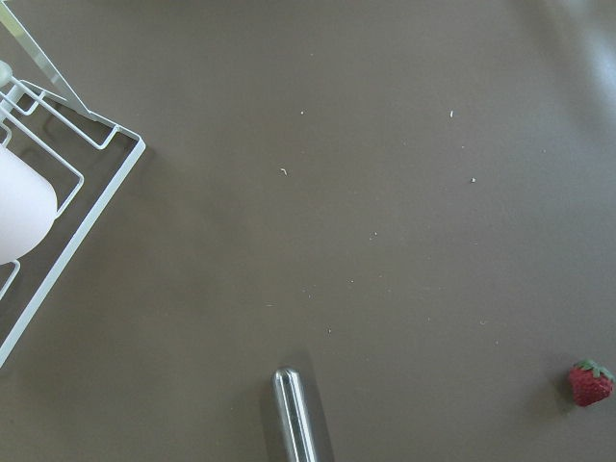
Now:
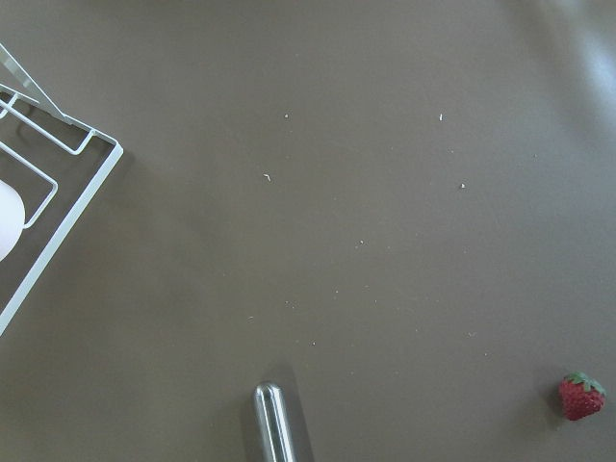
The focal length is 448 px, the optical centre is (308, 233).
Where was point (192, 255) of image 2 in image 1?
[212, 246]
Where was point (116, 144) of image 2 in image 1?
[139, 140]
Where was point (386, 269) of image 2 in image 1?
[399, 260]
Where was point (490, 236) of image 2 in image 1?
[500, 228]
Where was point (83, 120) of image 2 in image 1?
[107, 117]
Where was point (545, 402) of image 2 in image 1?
[555, 389]
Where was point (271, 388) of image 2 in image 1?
[290, 372]
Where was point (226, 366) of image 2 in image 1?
[246, 352]
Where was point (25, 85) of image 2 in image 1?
[53, 81]
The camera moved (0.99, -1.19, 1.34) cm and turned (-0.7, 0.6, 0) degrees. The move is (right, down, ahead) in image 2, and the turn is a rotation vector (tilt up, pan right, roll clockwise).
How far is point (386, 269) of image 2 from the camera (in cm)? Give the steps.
In image 1: (399, 260)
Lens distortion: small
Corrected for the turn = (399, 260) rotated by (0.7, -0.6, 0) degrees = (394, 254)
Parallax in y = 254 - 269 = -15 px
Pixels from centre = 254 - 233 = 21 px
Depth = (focal length * move down - pixels from centre * move ahead) / parallax = (448 * (-1.19) - 21 * 1.34) / (-15) = (-533.12 - 28.14) / (-15) = -561.26 / (-15) = 37.4 cm
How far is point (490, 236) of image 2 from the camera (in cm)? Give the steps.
In image 1: (500, 228)
Lens distortion: small
Corrected for the turn = (500, 228) rotated by (0.7, -0.6, 0) degrees = (495, 223)
Parallax in y = 223 - 236 = -13 px
Pixels from centre = 223 - 233 = -10 px
Depth = (focal length * move down - pixels from centre * move ahead) / parallax = (448 * (-1.19) - (-10) * 1.34) / (-13) = (-533.12 - (-13.4)) / (-13) = -519.72 / (-13) = 40.0 cm
